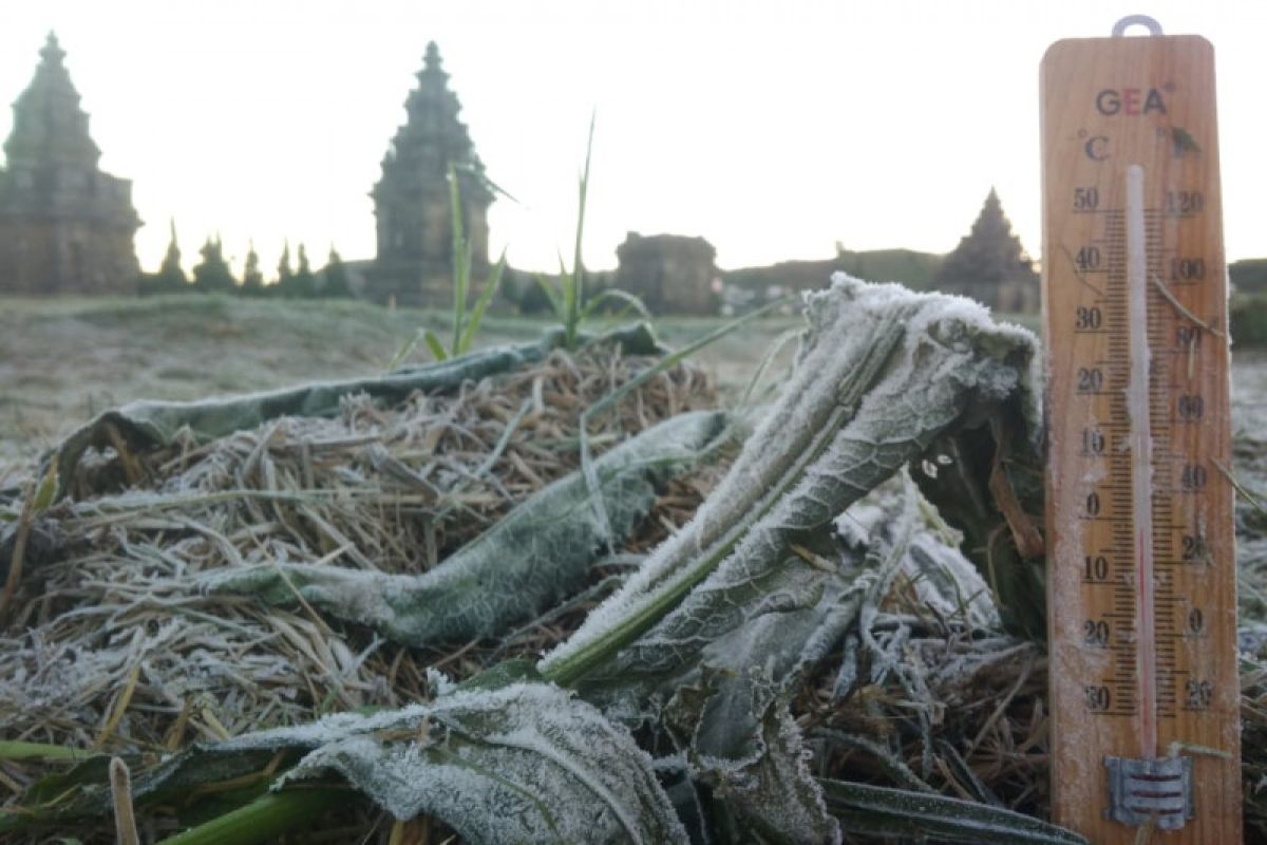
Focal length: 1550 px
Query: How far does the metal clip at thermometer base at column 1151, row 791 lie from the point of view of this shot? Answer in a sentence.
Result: I'd say 35.4 cm.
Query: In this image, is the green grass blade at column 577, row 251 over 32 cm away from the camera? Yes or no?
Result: Yes
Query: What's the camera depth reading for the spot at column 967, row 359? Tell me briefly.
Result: Roughly 36.5 cm from the viewpoint.
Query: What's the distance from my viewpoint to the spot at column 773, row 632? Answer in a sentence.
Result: The spot at column 773, row 632 sits about 38.6 cm away.
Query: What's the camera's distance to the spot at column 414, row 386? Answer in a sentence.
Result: The camera is 56.2 cm from the spot at column 414, row 386.
